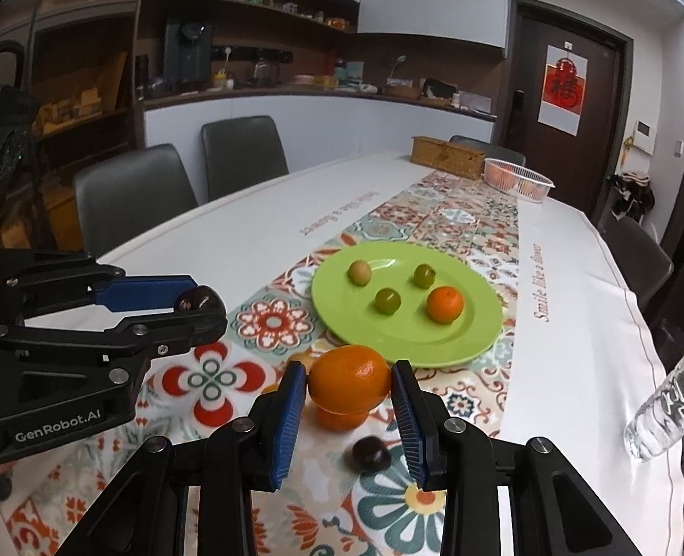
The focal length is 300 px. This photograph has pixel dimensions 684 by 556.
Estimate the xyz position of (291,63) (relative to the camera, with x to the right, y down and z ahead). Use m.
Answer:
(-0.351, -1.449, 1.632)

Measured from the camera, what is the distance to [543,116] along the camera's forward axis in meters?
1.62

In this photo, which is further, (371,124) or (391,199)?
(371,124)

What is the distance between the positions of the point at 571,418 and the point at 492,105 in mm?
2121

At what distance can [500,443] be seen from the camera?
0.229 feet

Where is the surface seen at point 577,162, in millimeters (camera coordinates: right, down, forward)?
(1759, -895, 1622)

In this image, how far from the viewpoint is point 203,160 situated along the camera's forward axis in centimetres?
99.4

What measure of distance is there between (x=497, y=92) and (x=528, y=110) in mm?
331

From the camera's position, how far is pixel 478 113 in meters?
1.60

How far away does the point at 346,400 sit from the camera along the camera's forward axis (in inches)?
4.38

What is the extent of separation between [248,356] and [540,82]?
2493 millimetres

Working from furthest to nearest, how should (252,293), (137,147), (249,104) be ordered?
(249,104) > (137,147) > (252,293)

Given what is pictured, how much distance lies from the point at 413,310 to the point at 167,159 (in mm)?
854

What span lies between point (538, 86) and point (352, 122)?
1450 millimetres

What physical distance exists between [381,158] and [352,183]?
388mm

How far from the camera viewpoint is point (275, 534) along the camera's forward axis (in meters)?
0.14

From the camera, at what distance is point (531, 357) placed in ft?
0.90

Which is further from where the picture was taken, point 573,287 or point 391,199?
point 391,199

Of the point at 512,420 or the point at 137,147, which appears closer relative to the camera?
the point at 512,420

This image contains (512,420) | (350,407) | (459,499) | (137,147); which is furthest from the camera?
(137,147)

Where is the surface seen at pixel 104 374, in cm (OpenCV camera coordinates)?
(-7.2, 2.8, 6.6)

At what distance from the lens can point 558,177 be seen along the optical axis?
5.784 ft

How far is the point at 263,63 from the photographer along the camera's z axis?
1.36 metres
